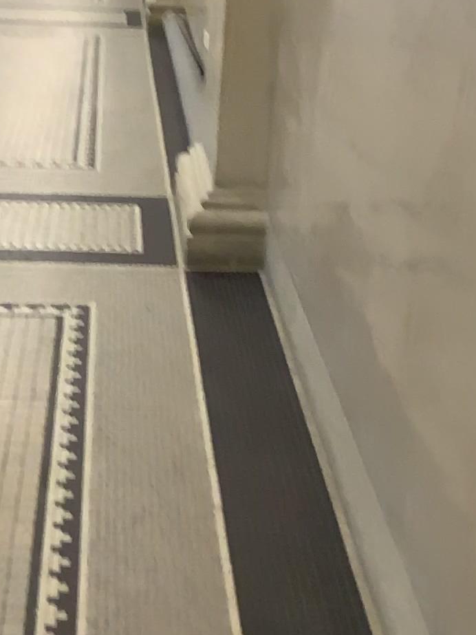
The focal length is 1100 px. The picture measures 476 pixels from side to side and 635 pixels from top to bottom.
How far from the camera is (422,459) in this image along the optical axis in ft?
6.34

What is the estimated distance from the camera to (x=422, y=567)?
6.37ft

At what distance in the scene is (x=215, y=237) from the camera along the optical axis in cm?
383

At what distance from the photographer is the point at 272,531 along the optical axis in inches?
99.4

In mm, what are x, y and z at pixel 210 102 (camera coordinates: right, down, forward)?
(-91, -728, 3706)

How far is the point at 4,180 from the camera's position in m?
4.42

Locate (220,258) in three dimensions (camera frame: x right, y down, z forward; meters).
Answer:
(-0.06, -0.21, 3.82)

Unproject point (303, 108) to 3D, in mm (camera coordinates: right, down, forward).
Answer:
(173, -547, 2869)

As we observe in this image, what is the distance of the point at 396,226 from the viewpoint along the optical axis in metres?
2.08

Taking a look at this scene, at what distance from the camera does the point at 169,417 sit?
2939 millimetres

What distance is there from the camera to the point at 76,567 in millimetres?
2370

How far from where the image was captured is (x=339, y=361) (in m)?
2.54

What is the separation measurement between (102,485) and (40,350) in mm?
695
